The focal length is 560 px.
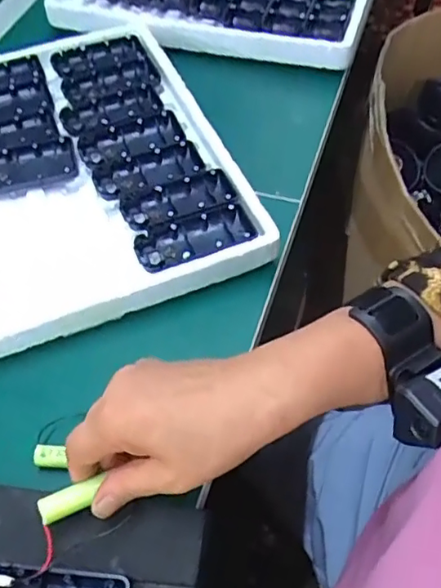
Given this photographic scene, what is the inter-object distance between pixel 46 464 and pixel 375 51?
1.011 m

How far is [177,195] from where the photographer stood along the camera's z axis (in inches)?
19.26

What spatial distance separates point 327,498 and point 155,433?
0.383 meters

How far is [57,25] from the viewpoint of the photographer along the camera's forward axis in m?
0.650

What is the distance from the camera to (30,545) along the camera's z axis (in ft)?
1.019

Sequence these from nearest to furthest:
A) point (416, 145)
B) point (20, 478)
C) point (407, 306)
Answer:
point (407, 306) → point (20, 478) → point (416, 145)

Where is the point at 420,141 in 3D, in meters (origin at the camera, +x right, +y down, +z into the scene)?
(0.286, -0.215, 0.810)

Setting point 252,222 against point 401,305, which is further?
point 252,222

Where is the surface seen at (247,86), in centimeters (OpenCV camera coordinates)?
(3.0, -22.7, 64.2)

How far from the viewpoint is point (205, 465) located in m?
0.277

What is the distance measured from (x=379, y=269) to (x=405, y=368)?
39.9 centimetres

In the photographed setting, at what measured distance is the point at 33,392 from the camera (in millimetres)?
405

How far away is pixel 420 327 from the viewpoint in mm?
307

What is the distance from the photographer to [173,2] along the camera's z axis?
2.130 ft

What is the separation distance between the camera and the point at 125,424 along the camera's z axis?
27.2 centimetres

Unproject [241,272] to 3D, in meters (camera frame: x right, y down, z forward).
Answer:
(0.017, -0.016, 0.454)

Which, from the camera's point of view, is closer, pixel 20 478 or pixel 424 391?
pixel 424 391

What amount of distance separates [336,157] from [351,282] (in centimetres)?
21.9

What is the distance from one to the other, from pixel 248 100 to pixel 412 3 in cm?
47.5

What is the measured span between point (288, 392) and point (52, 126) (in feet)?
1.261

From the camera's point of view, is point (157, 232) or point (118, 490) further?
point (157, 232)

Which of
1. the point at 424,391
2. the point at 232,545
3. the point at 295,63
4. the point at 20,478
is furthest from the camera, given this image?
the point at 232,545

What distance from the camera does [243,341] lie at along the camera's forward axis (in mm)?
490
